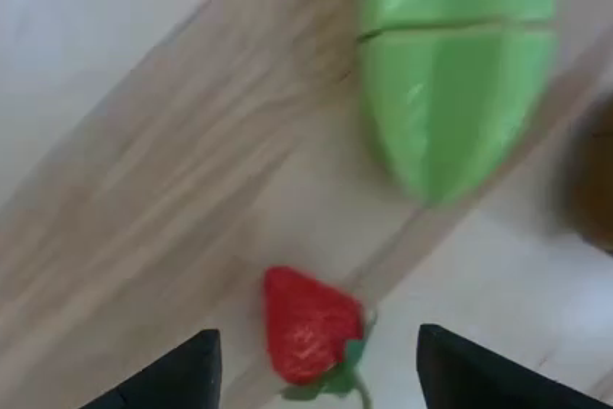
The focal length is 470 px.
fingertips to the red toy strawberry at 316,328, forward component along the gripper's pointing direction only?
17 mm
